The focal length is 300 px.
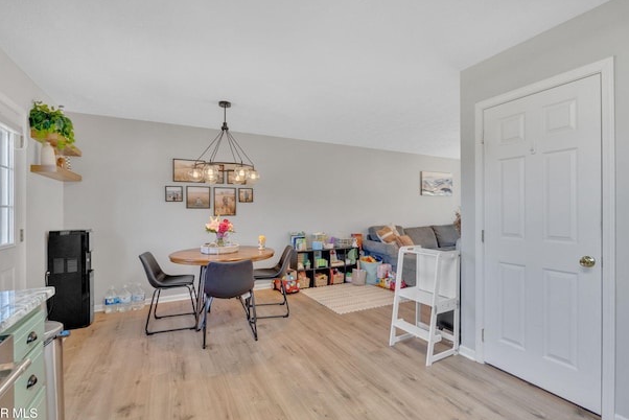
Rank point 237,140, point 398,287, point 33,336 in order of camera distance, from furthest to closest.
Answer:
point 237,140 → point 398,287 → point 33,336

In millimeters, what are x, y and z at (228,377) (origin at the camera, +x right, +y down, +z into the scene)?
(-625, 1218, 2190)

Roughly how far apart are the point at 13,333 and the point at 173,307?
3.01 m

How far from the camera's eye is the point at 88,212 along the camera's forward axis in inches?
143

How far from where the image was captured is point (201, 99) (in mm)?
3210

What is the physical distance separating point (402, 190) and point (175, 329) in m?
4.58

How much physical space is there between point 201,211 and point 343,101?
7.95 feet

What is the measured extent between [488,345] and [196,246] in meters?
3.55

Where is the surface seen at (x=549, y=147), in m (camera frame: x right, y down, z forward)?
(1.55, -0.41, 1.98)

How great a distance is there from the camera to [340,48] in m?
2.23

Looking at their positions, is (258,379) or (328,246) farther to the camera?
(328,246)

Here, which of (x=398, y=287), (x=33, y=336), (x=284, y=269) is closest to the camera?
(x=33, y=336)

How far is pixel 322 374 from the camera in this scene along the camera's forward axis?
222 cm

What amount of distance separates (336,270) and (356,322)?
1750mm

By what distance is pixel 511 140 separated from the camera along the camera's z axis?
2.20 metres

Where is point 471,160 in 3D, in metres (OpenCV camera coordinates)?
(1.29, -0.41, 2.46)

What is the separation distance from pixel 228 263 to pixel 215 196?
1.89 m

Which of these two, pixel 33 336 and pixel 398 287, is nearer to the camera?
pixel 33 336

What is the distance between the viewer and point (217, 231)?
325cm

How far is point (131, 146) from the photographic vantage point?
3.82m

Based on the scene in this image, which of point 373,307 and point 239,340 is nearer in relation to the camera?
point 239,340

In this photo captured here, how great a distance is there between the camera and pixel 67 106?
336 cm

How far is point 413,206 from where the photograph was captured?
6111 millimetres
